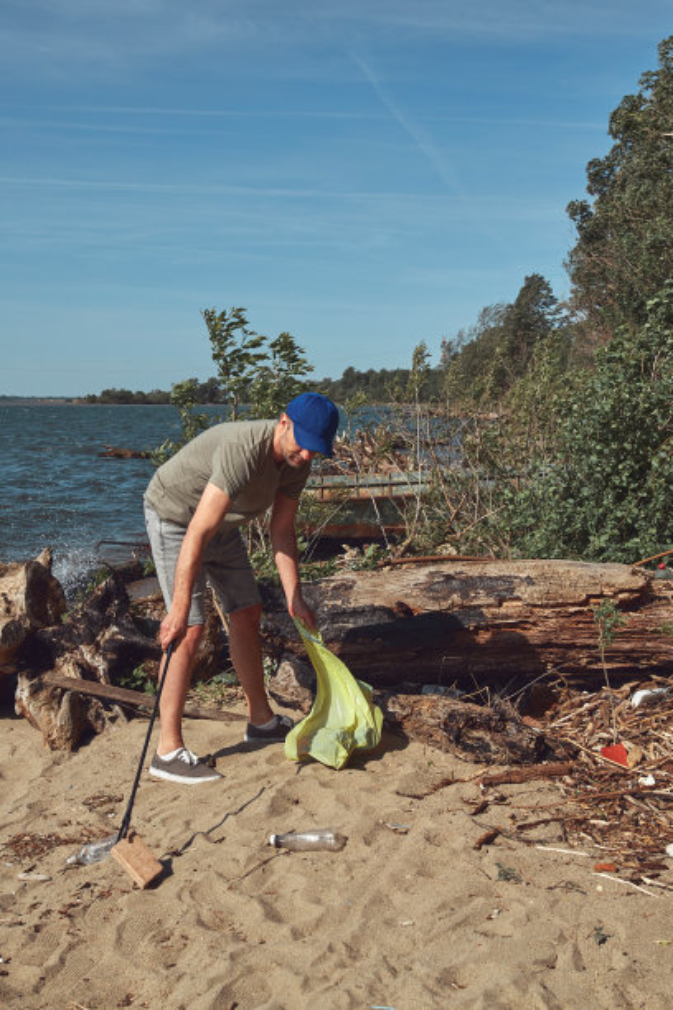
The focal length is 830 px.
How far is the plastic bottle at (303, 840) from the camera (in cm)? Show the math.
Endpoints: (268, 841), (347, 841)
True span: about 33.1 cm
Apparent span = 347 - 268 = 79 px
Distance = focal length * true span / apparent span = 830 * 33.1 / 79 = 347.8 cm
